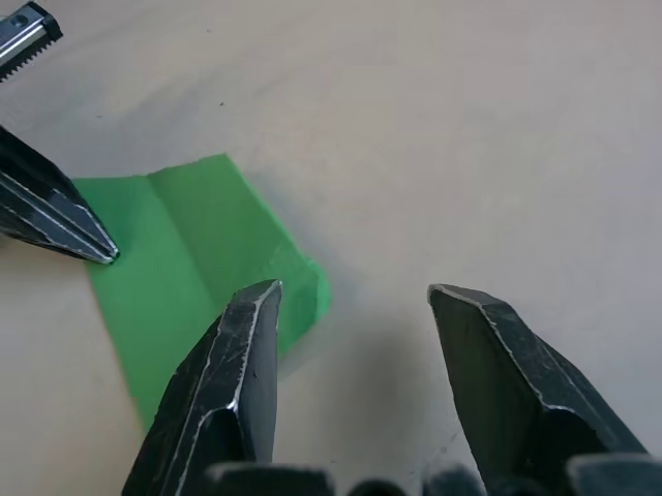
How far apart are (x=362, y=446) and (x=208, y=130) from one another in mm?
143

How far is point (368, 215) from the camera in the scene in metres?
0.137

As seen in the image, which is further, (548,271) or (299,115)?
(299,115)

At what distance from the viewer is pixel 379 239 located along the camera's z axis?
0.433 feet

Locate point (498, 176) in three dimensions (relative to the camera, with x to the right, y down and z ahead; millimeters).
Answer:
(56, -23, 135)

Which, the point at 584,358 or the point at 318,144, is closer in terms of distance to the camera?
the point at 584,358

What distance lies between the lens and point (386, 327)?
0.379 ft

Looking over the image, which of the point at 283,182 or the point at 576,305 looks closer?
the point at 576,305

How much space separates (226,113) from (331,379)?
128 millimetres

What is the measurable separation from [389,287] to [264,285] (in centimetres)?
4.5

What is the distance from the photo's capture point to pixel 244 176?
159mm

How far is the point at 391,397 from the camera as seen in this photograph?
0.343ft

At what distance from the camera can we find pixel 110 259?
0.149 metres

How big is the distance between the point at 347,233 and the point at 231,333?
0.070 meters

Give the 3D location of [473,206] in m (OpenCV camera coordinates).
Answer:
(0.046, -0.012, 0.131)

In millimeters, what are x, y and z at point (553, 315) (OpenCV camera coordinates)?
(60, 19, 108)

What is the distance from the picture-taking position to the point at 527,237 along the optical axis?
0.399 ft

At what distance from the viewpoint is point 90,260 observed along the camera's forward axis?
14.6 centimetres

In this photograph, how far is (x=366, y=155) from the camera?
0.151 m
